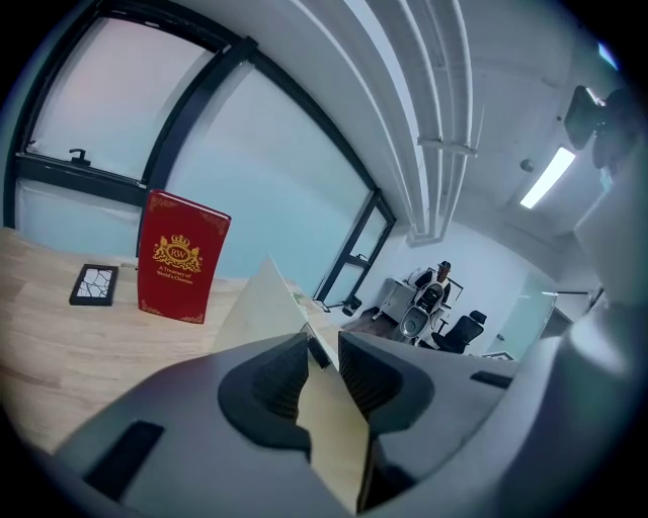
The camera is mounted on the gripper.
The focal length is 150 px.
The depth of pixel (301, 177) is 0.98 m.
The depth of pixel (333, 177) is 1.18 m.
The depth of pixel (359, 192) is 1.51 m.
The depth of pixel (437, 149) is 0.81 m.
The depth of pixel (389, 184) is 1.39 m.
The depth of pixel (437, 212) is 1.77 m.
